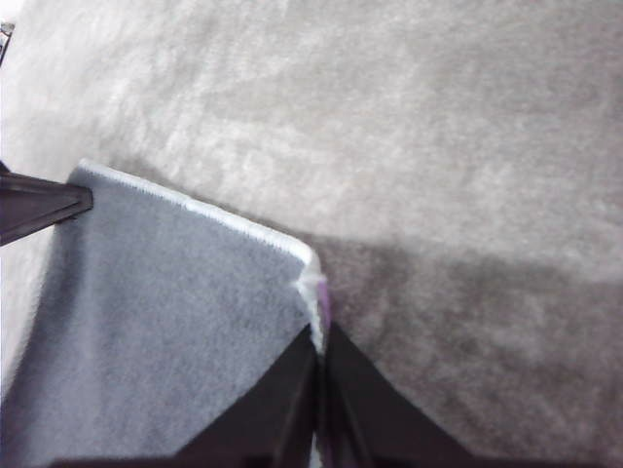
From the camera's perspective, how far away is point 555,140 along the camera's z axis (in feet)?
0.346

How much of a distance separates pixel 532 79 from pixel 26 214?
245 millimetres

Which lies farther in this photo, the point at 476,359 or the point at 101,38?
the point at 101,38

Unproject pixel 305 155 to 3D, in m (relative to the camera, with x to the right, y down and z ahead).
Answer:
(-0.005, -0.029, 0.163)

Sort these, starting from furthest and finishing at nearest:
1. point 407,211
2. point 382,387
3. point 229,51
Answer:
point 229,51
point 407,211
point 382,387

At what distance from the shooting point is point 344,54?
163 mm

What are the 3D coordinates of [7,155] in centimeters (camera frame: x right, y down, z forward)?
(-35.4, -8.7, 50.0)

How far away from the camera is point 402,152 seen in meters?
0.134

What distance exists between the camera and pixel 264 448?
0.226 feet

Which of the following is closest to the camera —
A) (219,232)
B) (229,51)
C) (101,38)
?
(219,232)

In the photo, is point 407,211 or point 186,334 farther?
point 186,334

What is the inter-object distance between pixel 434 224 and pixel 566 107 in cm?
4.2

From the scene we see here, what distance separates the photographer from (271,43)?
19.7 centimetres

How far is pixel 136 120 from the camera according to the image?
0.907 ft

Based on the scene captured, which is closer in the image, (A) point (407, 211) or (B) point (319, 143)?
(A) point (407, 211)

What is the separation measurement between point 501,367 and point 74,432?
0.212m

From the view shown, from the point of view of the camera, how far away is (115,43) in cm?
34.1

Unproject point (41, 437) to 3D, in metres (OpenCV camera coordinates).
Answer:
(-0.152, 0.112, 0.241)

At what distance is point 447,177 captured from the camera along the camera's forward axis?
0.122m

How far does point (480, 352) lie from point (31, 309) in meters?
0.326

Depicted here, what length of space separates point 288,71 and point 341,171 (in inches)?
2.38

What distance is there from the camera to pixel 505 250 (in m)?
0.107

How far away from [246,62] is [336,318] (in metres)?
0.134
